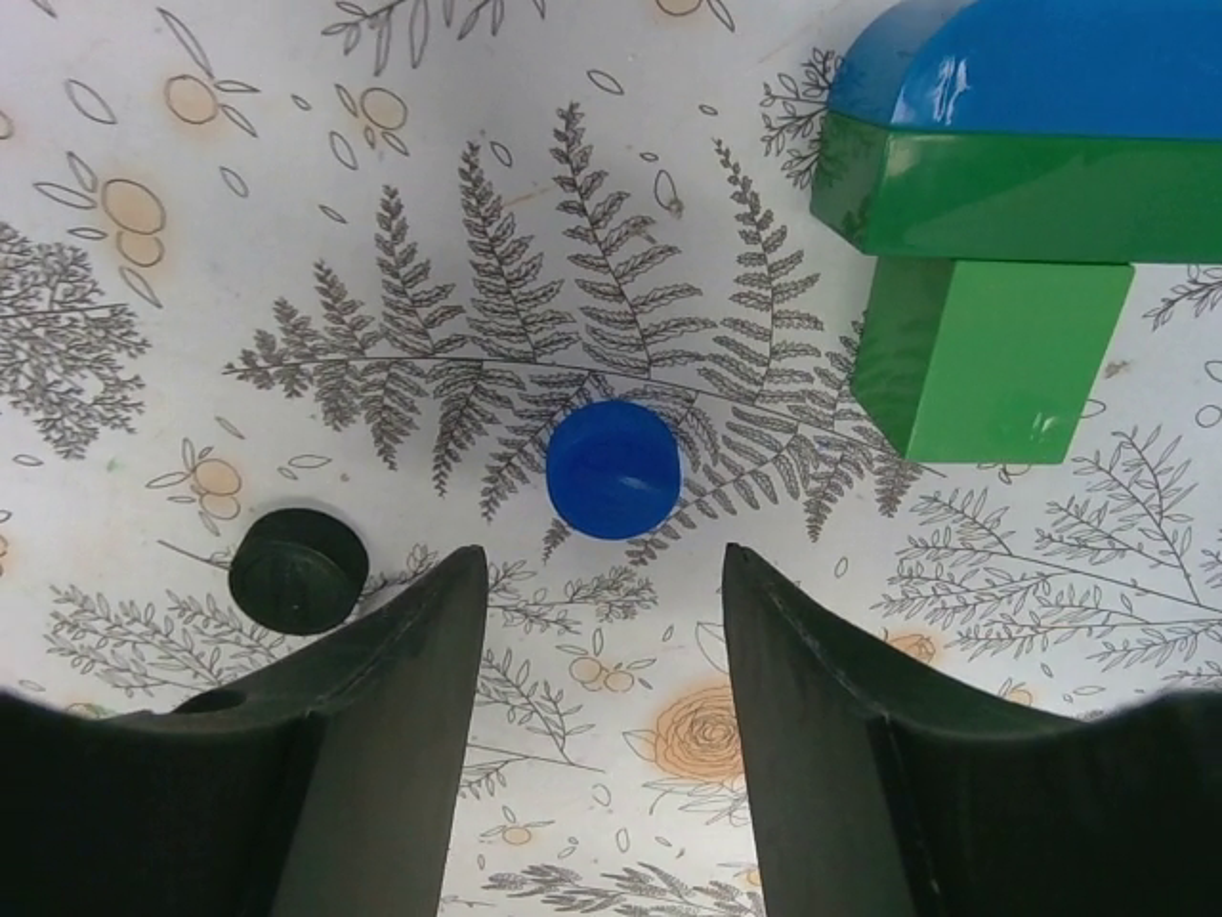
Q1. Scanning the image from left to right, is the green block at [982, 352] passed before the blue cap at [613, 453]?
[A] no
[B] yes
A1. A

Q2. If the blue cap at [613, 453] were pushed sideways until it fit snugly against the green block at [982, 352], which way would it travel in the photo, left or right?
[A] left
[B] right
A2. B

